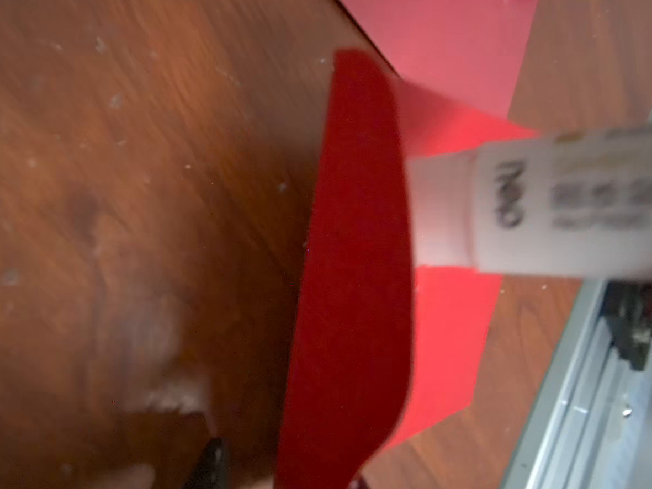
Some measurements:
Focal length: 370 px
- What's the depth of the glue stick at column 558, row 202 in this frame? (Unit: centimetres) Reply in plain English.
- The image puts the glue stick at column 558, row 202 at a depth of 6.5 cm.
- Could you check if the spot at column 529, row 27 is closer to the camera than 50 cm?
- Yes.
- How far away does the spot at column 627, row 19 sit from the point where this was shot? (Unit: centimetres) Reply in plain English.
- The spot at column 627, row 19 appears at a camera distance of 31.6 cm.
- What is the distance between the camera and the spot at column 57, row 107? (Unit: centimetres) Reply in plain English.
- In camera coordinates, the spot at column 57, row 107 has a depth of 7.2 cm.
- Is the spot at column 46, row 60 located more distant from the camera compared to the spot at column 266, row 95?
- No.
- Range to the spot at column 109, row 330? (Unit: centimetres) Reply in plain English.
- The spot at column 109, row 330 appears at a camera distance of 7.9 cm.
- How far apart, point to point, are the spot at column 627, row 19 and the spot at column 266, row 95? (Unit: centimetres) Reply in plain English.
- The Euclidean distance from the spot at column 627, row 19 to the spot at column 266, row 95 measures 34.5 cm.
